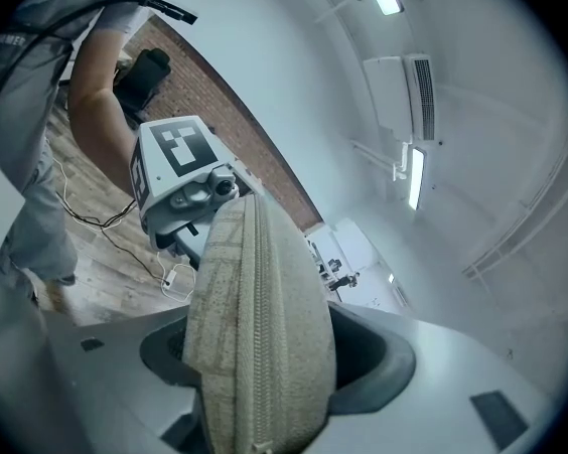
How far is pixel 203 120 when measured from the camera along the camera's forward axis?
2.260 meters

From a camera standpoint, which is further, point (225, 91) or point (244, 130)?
point (244, 130)

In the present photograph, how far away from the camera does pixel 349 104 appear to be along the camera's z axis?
2.556 m

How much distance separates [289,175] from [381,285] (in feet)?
28.202

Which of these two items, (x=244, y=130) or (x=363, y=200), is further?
(x=363, y=200)

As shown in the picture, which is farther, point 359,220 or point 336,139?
point 359,220

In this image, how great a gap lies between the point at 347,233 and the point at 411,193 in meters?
3.426

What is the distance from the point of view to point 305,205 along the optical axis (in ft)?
14.798

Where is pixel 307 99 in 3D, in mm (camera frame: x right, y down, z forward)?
(496, -2434, 2392)

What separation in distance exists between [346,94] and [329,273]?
19.506 ft

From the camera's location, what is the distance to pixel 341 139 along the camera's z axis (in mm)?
3140

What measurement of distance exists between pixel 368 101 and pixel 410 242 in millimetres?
3468

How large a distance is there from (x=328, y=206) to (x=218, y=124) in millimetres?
3652

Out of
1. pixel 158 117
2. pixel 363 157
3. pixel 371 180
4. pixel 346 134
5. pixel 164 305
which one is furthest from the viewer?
pixel 371 180

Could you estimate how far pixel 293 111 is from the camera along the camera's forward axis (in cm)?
252.1

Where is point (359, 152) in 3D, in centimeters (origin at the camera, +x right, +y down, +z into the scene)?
(191.8, -186.9, 344.8)

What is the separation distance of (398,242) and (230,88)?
5.177m

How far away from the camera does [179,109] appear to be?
1.952 meters

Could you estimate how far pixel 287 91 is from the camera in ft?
7.306

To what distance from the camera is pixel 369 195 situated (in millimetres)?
4686

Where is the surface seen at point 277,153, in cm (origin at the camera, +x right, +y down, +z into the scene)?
(-12.8, -162.9, 316.9)

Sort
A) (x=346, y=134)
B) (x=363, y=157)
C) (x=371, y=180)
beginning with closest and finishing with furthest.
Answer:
(x=346, y=134) → (x=363, y=157) → (x=371, y=180)

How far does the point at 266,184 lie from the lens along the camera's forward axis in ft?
11.954
